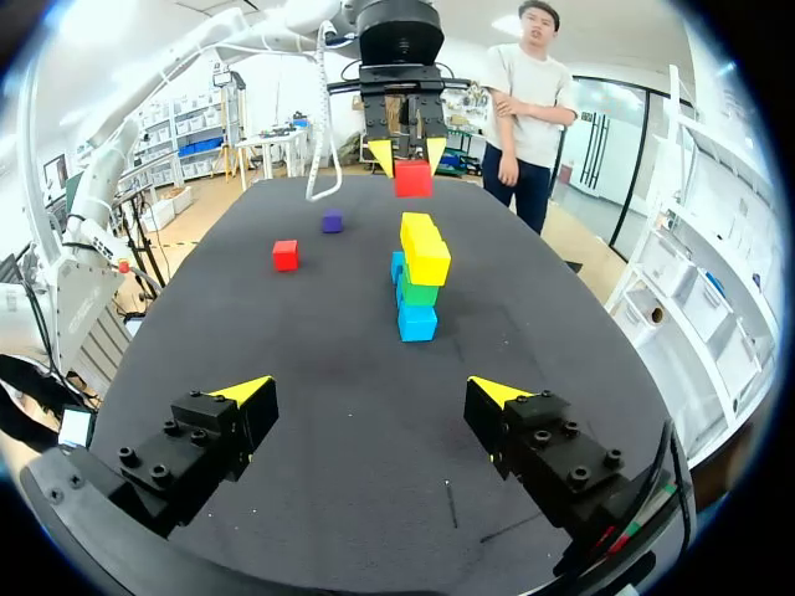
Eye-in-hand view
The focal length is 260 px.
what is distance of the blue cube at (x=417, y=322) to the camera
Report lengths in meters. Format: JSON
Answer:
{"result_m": 0.241}
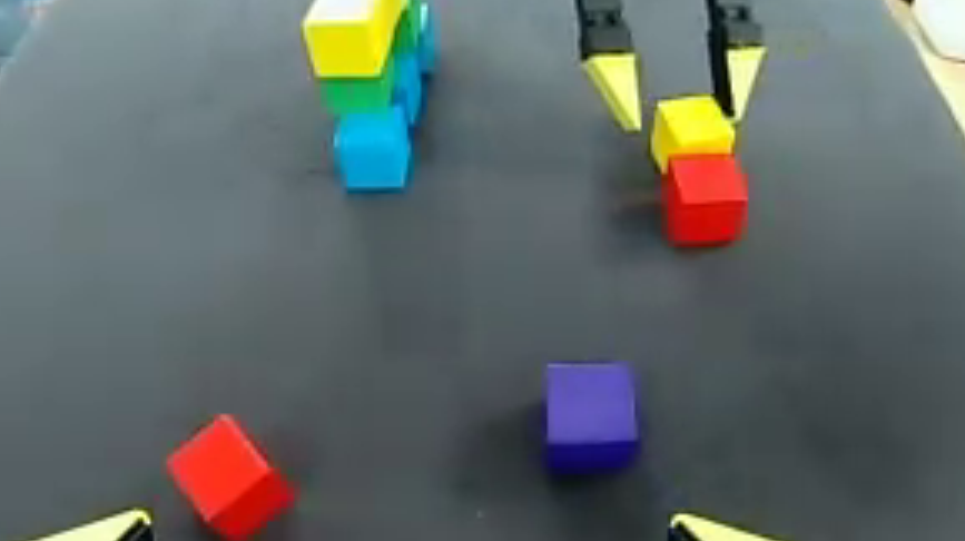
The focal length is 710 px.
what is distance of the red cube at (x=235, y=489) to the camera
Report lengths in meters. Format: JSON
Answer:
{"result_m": 0.232}
